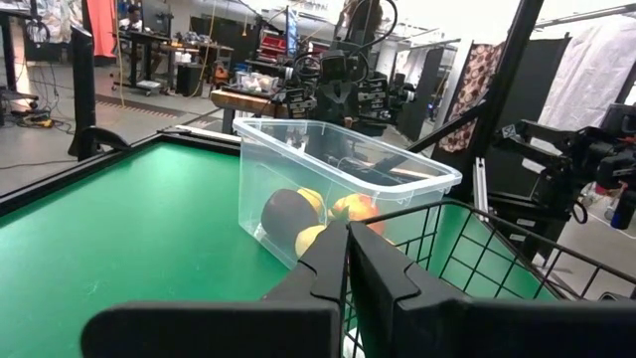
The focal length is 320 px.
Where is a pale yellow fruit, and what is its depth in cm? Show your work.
Pixel: (314, 198)
Endpoints: (303, 188), (323, 209)
Size in the image = √((323 - 303)² + (209 - 188)²) = 29 px
Actual size ≈ 3.0 cm
Distance from the camera = focal length · actual size / size in the image = 320 · 3.0 / 29 = 33.1 cm
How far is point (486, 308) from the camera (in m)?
0.04
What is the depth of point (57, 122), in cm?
323.0
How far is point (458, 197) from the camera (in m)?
0.78
